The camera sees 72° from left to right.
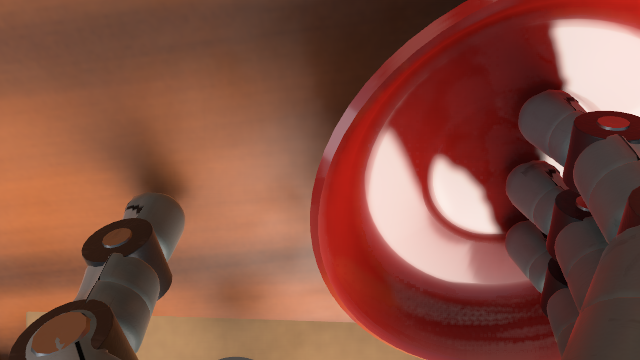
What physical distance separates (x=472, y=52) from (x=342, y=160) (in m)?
0.038

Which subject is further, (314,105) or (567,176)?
(314,105)

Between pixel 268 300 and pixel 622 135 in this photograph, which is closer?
pixel 622 135

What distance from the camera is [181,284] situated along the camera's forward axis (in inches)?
6.03

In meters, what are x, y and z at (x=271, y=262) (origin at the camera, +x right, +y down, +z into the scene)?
(-0.016, 0.028, 0.148)

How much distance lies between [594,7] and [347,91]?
0.186 ft

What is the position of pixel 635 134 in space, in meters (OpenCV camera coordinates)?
(0.059, -0.008, 0.082)

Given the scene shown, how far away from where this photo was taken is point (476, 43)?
0.097 meters

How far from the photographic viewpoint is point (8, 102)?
11.7 centimetres

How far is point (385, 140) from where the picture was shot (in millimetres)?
111

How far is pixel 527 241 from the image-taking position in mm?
119

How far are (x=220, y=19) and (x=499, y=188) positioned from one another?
0.284 feet

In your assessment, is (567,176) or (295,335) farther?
(295,335)

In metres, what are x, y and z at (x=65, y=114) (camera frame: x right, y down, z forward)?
(-0.069, -0.018, 0.119)

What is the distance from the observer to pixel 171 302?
0.158 meters

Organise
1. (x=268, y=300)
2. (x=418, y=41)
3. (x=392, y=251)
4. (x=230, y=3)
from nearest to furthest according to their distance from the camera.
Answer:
(x=418, y=41) < (x=230, y=3) < (x=392, y=251) < (x=268, y=300)

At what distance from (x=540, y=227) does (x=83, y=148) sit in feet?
0.402

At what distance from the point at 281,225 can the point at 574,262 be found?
0.081 metres

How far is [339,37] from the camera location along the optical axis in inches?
4.27

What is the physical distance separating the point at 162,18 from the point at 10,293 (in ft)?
0.383

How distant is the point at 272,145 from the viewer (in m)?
0.124

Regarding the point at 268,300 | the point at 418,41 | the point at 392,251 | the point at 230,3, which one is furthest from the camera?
the point at 268,300

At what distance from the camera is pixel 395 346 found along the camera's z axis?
0.123m
